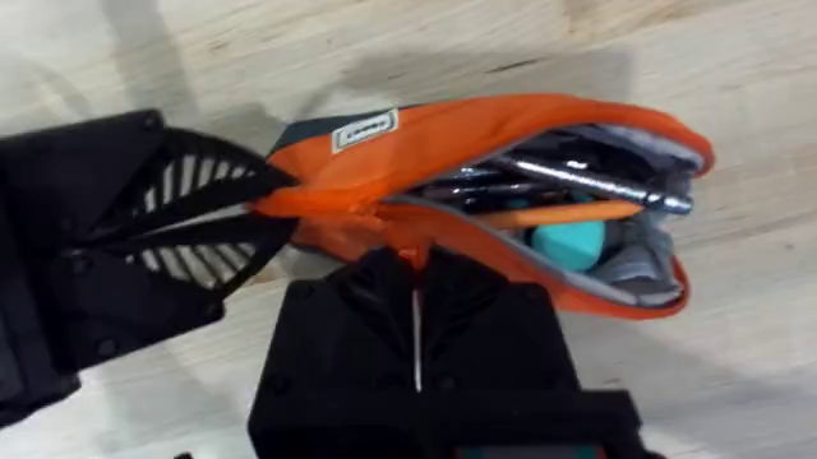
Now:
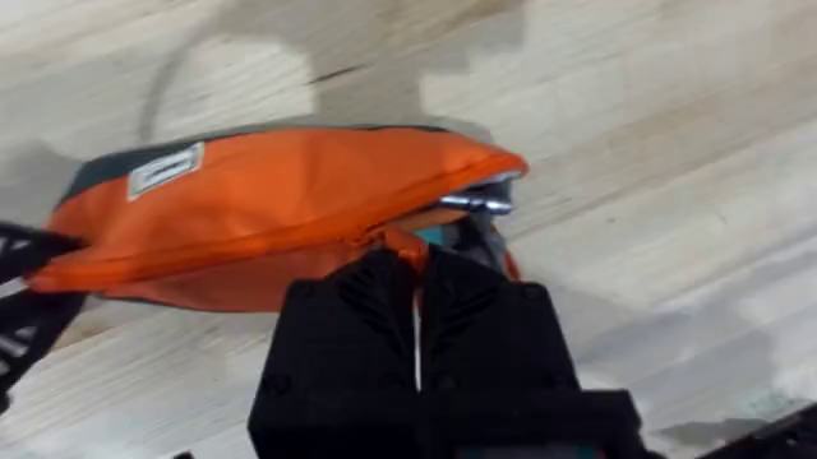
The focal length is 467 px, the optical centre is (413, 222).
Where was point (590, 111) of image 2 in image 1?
[777, 124]
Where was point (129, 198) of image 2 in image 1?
[333, 151]
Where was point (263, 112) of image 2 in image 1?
[444, 95]
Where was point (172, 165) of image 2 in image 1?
[372, 125]
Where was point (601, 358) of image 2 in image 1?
[759, 402]
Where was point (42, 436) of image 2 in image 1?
[204, 367]
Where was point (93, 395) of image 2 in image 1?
[251, 338]
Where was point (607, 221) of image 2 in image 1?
[783, 246]
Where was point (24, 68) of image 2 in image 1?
[257, 40]
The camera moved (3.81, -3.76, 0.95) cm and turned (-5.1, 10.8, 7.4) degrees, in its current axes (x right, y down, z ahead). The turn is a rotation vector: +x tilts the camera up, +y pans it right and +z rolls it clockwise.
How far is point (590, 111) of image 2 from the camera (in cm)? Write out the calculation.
Same point in image 1: (777, 124)
Lens distortion: small
Without the rotation = (777, 124) rotated by (5.1, -10.8, -7.4) degrees = (643, 56)
Disparity in y = 56 - 111 = -55 px
Pixels from centre = 56 - 222 = -166 px
Depth = (focal length * move down - pixels from centre * move ahead) / disparity = (467 * (-3.76) - (-166) * 0.95) / (-55) = (-1755.92 - (-157.7)) / (-55) = -1598.22 / (-55) = 29.1 cm
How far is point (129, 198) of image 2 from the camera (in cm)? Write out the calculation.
Same point in image 1: (333, 151)
Lens distortion: small
Without the rotation = (333, 151) rotated by (5.1, -10.8, -7.4) degrees = (224, 120)
Disparity in x = 224 - 129 = 95 px
Pixels from centre = 224 - 413 = -189 px
Depth = (focal length * move right - pixels from centre * move ahead) / disparity = (467 * 3.81 - (-189) * 0.95) / 95 = (1779.27 - (-179.55)) / 95 = 1958.82 / 95 = 20.6 cm
